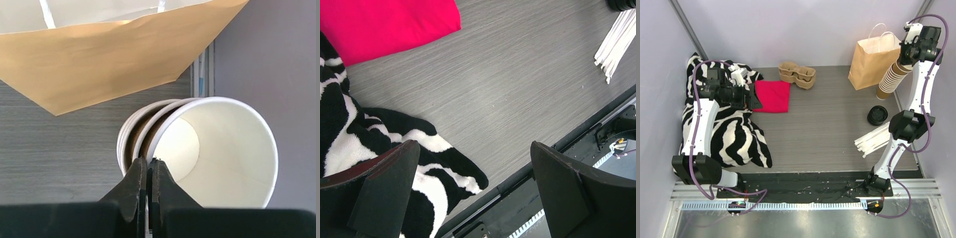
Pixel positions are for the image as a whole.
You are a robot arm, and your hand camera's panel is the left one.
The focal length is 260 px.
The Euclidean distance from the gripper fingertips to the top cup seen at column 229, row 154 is 7.4cm.
